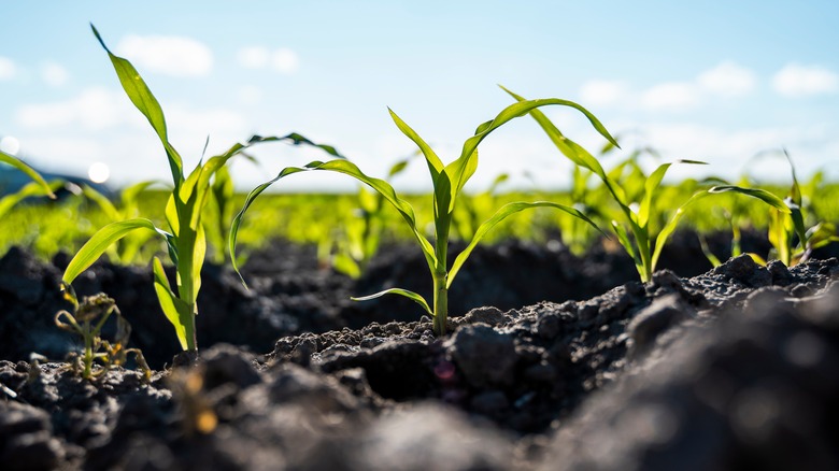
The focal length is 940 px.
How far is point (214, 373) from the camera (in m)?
0.45
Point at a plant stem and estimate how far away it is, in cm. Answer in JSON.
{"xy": [440, 302], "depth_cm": 63.3}
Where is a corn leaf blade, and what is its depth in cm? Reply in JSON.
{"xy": [144, 105], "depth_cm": 63.4}
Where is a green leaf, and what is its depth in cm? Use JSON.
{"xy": [346, 171], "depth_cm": 62.6}
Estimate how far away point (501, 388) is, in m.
0.48
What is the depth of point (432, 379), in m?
0.50
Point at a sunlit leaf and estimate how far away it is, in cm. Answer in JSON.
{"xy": [103, 244], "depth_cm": 65.8}
